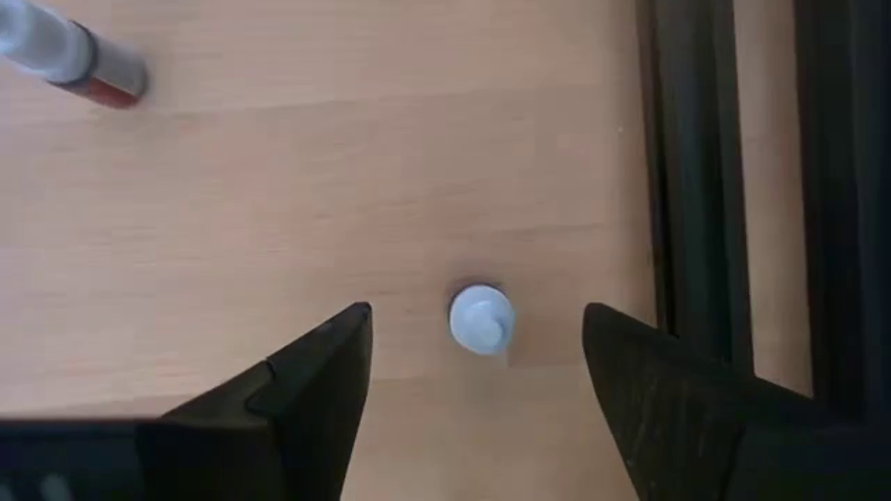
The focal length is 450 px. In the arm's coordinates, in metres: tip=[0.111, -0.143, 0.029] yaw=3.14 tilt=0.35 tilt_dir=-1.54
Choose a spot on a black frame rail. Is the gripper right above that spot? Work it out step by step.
Black frame rail: pixel (696, 181)
Spot straight below the gripper: (483, 317)
Gap right in the picture ≈ 0.067 m
Gap up in the picture ≈ 0.039 m
Picture right, in the arm's axes = (cos(yaw), sin(yaw)) = (cos(3.14), sin(3.14)) = (-1.000, 0.002)
Picture up, in the arm's axes = (-sin(yaw), cos(yaw)) = (-0.002, -1.000)
Move = gap right * picture right + gap up * picture up = 0.067 * (-1.000, 0.002) + 0.039 * (-0.002, -1.000) = (-0.067, -0.039) m
New position = tip + move = (0.111, -0.143) + (-0.067, -0.039) = (0.044, -0.182) m
Distance to move = sqrt((-0.067)^2 + (-0.039)^2) = 0.078 m
Lined up (within 0.02 m)? 0.078 >= 0.02, so no
